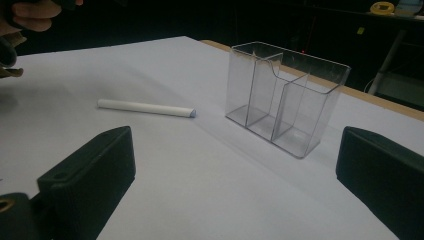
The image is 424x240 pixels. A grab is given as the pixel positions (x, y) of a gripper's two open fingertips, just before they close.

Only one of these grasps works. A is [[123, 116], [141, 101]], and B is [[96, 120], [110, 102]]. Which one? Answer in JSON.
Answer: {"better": "A", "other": "off_balance"}

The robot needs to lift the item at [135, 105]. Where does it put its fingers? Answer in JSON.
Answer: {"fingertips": [[145, 119], [158, 102]]}

